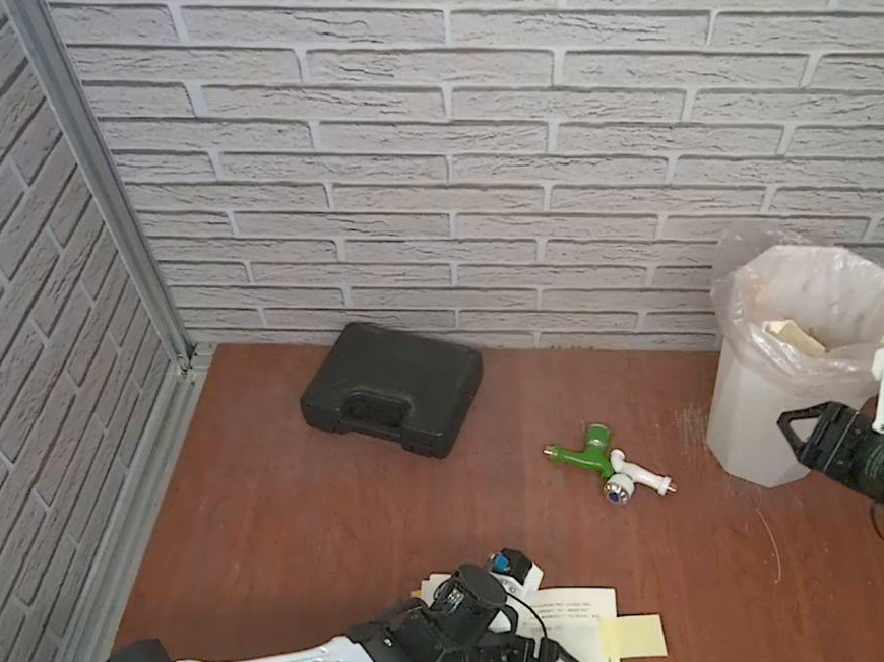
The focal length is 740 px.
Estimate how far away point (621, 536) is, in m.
1.018
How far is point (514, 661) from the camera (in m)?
0.745
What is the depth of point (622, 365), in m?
1.220
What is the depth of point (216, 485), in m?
1.060
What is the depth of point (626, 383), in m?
1.184
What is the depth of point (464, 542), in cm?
100.5
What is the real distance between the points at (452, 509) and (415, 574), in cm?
10.9
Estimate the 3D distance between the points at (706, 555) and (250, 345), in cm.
81.2
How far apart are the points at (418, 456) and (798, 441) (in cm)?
54.5
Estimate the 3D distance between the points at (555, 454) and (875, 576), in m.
0.456
